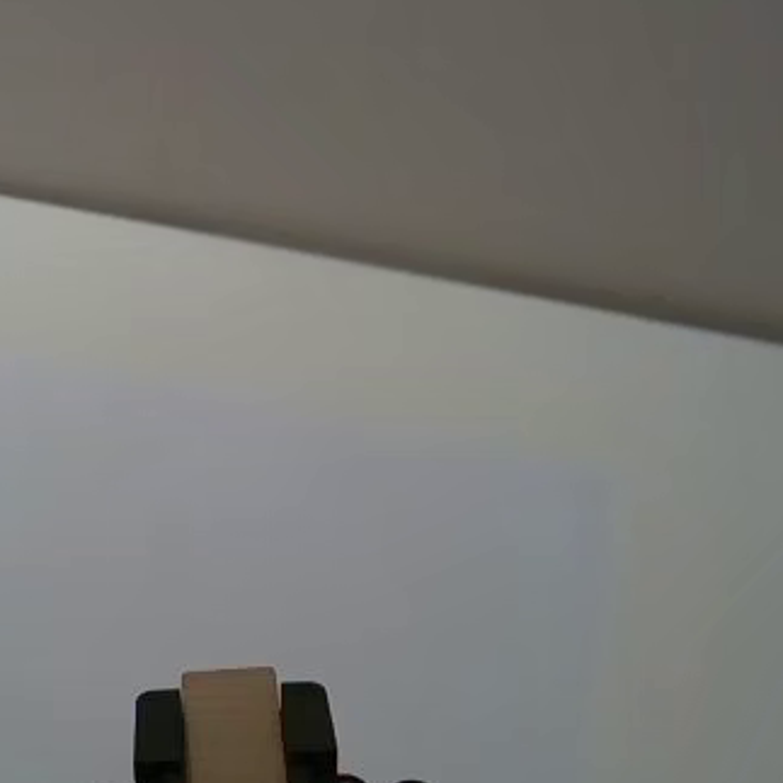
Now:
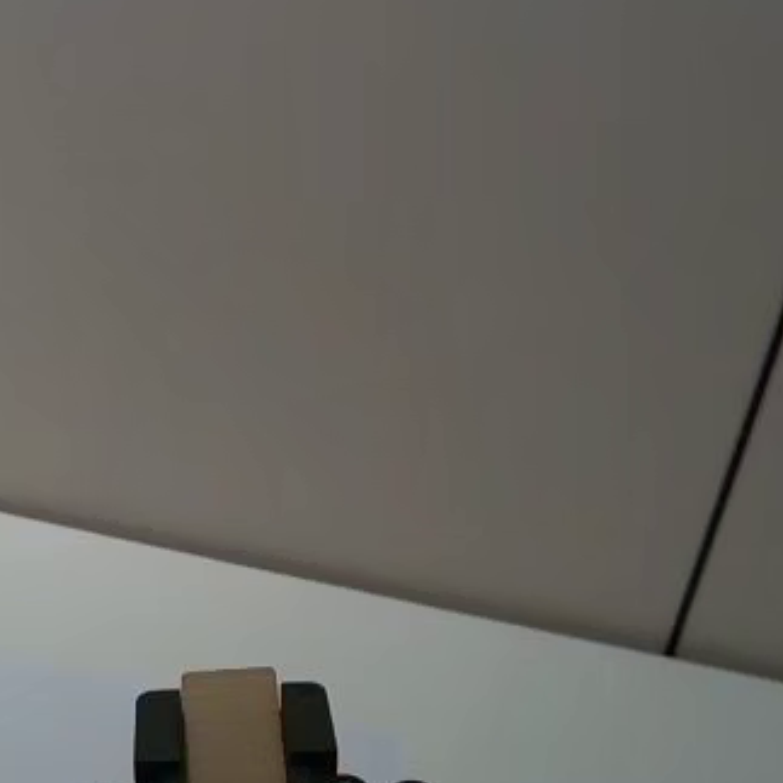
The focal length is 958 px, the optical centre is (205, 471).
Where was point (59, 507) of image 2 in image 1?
[136, 198]
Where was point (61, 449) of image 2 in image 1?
[138, 113]
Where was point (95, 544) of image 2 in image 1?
[182, 241]
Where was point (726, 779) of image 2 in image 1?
out of view
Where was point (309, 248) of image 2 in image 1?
out of view
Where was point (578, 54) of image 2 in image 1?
out of view
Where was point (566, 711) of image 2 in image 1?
out of view
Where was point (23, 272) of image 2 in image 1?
out of view
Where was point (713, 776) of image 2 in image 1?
out of view
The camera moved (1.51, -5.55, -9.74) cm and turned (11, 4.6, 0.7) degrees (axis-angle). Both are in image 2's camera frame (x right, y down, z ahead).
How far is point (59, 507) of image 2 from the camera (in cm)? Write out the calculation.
Same point in image 1: (136, 198)
Lens distortion: small
With the camera's turn undone = (136, 198) rotated by (-11, -4.6, -0.7) degrees = (59, 389)
Parallax in y = 389 - 507 = -118 px
Pixels from centre = 389 - 471 = -82 px
Depth = (focal length * move down - pixels from centre * move ahead) / parallax = (958 * (-5.55) - (-82) * (-9.74)) / (-118) = (-5316.9 - 798.68) / (-118) = -6115.58 / (-118) = 51.8 cm
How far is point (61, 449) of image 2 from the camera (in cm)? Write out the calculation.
Same point in image 1: (138, 113)
Lens distortion: small
With the camera's turn undone = (138, 113) rotated by (-11, -4.6, -0.7) degrees = (62, 310)
Parallax in y = 310 - 449 = -139 px
Pixels from centre = 310 - 471 = -161 px
Depth = (focal length * move down - pixels from centre * move ahead) / parallax = (958 * (-5.55) - (-161) * (-9.74)) / (-139) = (-5316.9 - 1568.14) / (-139) = -6885.04 / (-139) = 49.5 cm
